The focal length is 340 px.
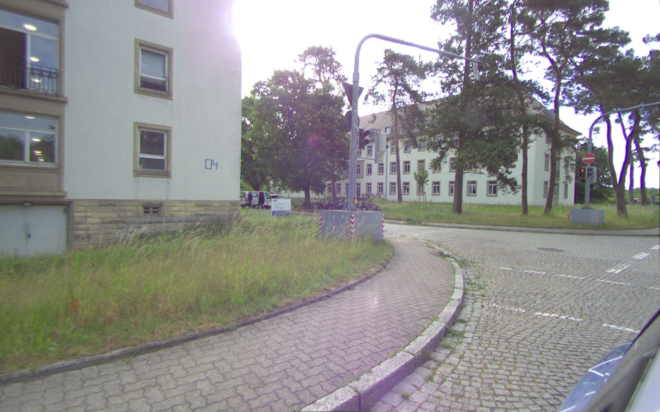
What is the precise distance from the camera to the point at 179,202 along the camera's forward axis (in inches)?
626

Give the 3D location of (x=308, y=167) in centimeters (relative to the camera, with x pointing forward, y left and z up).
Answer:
(3222, 164, 312)

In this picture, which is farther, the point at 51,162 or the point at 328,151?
the point at 328,151

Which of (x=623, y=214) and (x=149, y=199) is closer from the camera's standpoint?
(x=149, y=199)

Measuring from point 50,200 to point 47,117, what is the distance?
10.00 ft

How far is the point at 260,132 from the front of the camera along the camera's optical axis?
30086 millimetres

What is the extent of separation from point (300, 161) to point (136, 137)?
16.9 metres

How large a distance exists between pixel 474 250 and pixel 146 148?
16.2 m

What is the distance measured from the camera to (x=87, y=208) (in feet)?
44.8

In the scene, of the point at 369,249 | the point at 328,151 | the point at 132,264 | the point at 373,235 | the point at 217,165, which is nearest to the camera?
the point at 132,264

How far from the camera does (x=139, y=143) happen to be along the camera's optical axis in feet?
49.0

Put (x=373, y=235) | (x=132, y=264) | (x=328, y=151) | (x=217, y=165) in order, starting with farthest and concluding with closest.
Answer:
(x=328, y=151)
(x=217, y=165)
(x=373, y=235)
(x=132, y=264)

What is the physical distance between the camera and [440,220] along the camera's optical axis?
21.1 m

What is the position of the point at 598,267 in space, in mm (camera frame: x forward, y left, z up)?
(7806, -6254, -1440)

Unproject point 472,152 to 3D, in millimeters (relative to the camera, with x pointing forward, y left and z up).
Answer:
(20402, -8775, 2832)

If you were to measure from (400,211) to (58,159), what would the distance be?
22.4m

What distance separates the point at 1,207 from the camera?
12.4 m

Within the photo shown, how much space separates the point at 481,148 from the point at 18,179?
21.8m

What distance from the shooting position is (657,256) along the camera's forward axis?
368 inches

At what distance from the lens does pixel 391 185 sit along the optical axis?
61.5 meters

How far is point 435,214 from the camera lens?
22.5 m

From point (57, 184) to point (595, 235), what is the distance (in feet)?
74.9

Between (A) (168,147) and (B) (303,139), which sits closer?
(A) (168,147)
